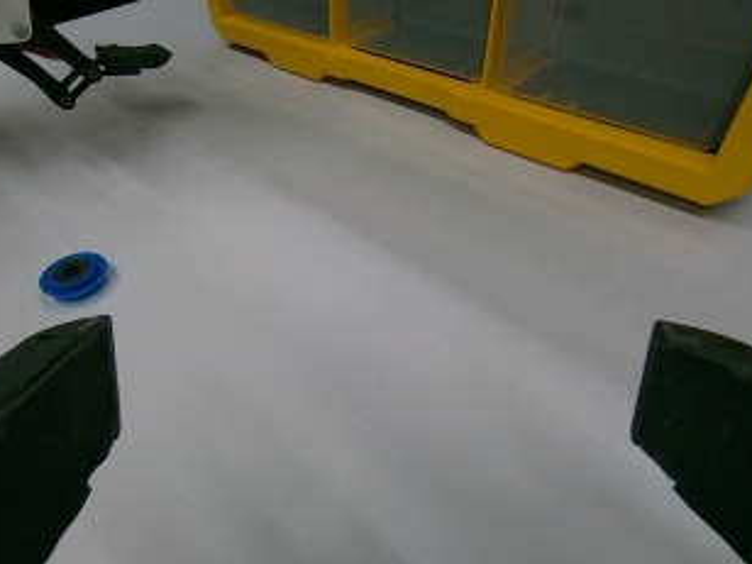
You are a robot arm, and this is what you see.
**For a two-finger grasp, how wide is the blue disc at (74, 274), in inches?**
1.2 inches.

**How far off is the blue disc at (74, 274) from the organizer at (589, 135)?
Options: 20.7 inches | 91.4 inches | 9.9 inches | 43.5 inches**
9.9 inches

